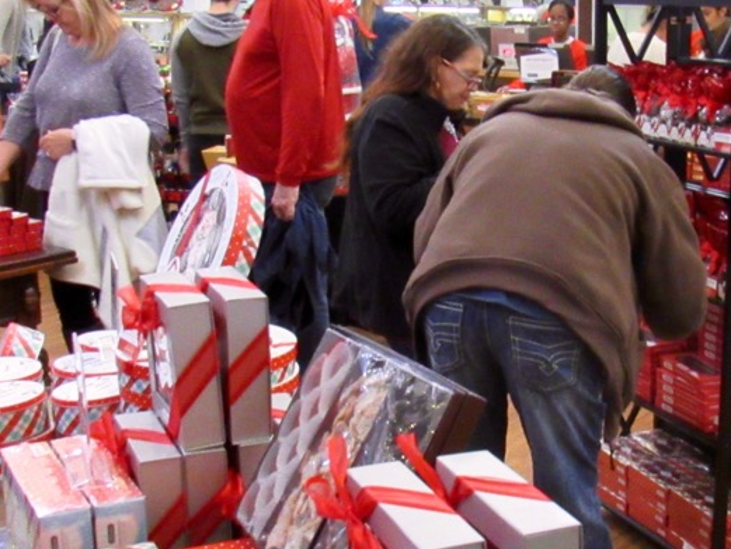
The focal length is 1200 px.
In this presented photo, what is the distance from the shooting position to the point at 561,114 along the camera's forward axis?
2429mm

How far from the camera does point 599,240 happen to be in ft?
7.65

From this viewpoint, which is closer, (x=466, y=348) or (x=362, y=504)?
(x=362, y=504)

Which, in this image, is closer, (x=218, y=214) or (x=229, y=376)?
(x=229, y=376)

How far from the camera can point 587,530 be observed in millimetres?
2445

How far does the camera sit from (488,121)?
2.53 meters

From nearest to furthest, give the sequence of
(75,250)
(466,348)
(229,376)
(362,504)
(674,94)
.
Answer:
(362,504), (229,376), (466,348), (674,94), (75,250)

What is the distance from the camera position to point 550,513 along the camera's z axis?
120 cm

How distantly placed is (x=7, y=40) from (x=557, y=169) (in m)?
7.42

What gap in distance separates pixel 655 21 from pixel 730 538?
1580mm

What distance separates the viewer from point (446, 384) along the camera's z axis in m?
1.49

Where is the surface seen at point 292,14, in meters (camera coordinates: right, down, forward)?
(-0.21, -0.78, 3.66)

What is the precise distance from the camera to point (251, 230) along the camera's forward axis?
7.99 ft

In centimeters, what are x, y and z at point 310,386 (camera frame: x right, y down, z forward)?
(-8, 16, 175)

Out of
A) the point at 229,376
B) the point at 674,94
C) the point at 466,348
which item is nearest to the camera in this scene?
the point at 229,376

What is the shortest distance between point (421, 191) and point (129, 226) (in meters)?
1.15

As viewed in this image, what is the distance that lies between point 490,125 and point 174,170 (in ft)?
15.4

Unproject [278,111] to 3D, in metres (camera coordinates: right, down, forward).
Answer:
(-0.27, -0.51, 3.86)

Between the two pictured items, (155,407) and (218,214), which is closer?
(155,407)

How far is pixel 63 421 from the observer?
2415 mm

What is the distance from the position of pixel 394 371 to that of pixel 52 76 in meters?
2.76

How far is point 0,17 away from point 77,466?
814 cm

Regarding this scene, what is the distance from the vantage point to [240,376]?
183 cm
